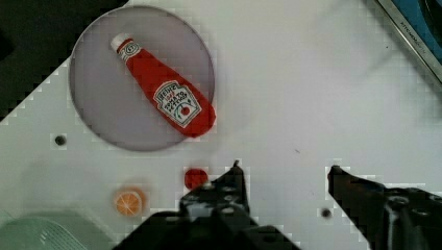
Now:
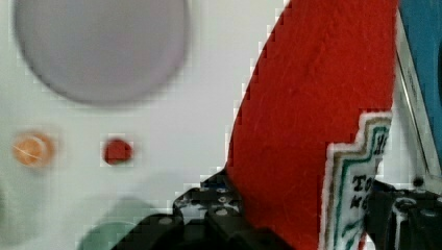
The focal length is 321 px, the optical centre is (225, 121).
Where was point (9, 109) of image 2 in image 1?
[1, 184]
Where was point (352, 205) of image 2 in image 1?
moved
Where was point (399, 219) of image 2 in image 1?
on the gripper
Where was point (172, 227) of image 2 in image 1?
on the gripper
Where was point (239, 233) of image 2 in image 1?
on the gripper
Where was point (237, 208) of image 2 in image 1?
on the gripper
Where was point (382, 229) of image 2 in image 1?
on the gripper
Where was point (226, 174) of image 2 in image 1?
on the gripper
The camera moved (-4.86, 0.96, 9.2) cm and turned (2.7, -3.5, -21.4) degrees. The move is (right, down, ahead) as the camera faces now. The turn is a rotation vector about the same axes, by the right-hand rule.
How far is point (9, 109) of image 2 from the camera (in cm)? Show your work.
Match in image 1: (1, 184)
Lens distortion: small
Without the rotation = (1, 184) rotated by (-2.7, 3.5, 21.4) degrees = (18, 117)
Shift in x = 18 - 9 = 9 px, too small to triangulate
Depth ≈ 45.2 cm
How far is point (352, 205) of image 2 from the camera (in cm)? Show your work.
Match in image 1: it moved, so can't triangulate
Depth ≈ 12.4 cm
